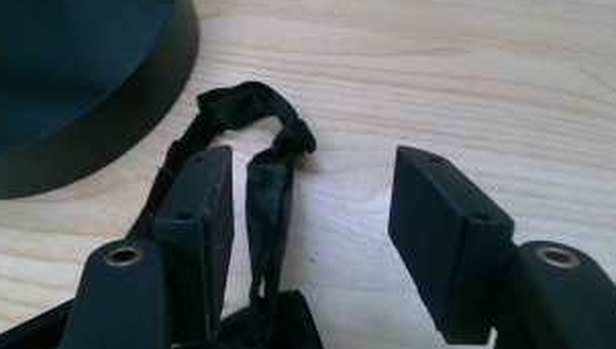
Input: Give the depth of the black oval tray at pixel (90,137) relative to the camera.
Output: 6.3 in.
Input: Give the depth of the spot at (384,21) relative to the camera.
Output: 8.0 in.
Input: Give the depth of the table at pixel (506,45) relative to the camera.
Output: 7.5 in.
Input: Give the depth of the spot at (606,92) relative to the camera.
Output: 6.9 in.
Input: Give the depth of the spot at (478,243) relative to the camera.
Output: 3.0 in.
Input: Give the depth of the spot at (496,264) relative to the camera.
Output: 3.0 in.
